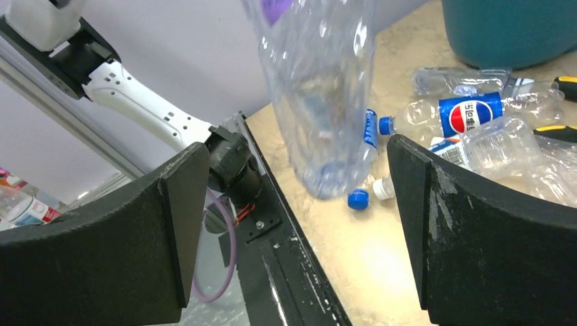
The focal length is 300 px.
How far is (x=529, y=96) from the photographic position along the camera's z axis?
420mm

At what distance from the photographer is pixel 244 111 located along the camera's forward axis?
0.735m

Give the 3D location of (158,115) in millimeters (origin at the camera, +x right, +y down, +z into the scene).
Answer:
(-202, -77, 439)

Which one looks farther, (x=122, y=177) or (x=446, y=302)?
(x=122, y=177)

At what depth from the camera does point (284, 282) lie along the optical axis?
1.489 feet

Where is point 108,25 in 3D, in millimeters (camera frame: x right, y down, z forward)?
(-359, -275, 564)

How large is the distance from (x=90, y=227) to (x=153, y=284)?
3.5 centimetres

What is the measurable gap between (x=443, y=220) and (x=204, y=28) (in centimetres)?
65.7

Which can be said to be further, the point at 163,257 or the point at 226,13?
the point at 226,13

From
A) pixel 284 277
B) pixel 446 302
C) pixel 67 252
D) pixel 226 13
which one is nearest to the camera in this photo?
pixel 67 252

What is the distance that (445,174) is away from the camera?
0.275 feet

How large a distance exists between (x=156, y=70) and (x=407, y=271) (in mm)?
618

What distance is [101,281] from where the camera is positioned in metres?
0.071

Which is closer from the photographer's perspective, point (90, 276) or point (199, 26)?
point (90, 276)

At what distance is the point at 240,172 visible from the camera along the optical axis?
0.495m

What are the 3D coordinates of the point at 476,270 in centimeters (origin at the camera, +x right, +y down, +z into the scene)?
(4.6, 2.6, 7.4)

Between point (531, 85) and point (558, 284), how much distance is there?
49.8 cm

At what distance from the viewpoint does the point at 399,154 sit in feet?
0.379

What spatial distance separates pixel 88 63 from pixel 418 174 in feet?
1.569

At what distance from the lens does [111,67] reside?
419mm

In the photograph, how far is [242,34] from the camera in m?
0.651

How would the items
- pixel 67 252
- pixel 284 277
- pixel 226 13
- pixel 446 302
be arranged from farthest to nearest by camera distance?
1. pixel 226 13
2. pixel 284 277
3. pixel 446 302
4. pixel 67 252

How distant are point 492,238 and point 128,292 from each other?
0.307 feet
